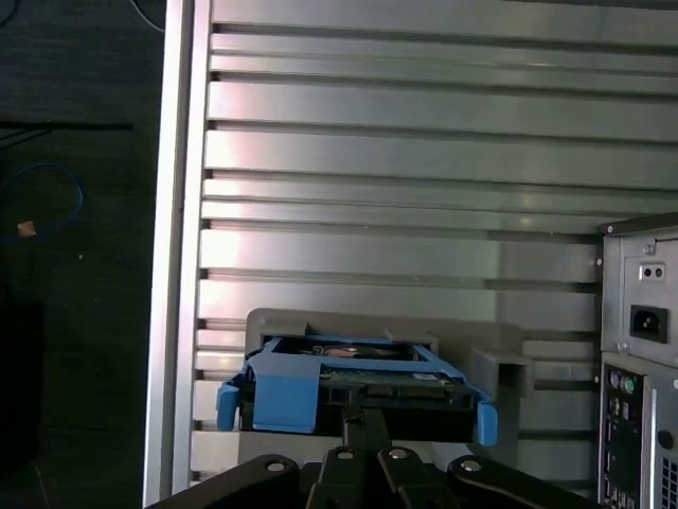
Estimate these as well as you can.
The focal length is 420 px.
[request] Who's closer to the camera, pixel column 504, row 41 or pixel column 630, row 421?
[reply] pixel column 630, row 421
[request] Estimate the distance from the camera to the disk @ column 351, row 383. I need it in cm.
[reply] 18.2 cm
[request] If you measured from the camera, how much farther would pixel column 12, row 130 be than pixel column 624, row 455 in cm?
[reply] 77.4 cm
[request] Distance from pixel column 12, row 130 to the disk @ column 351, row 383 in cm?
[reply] 128.7 cm
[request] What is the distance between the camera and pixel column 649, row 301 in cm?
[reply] 29.8 cm
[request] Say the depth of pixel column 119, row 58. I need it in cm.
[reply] 117.2 cm
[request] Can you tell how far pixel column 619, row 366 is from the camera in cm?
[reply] 30.3 cm
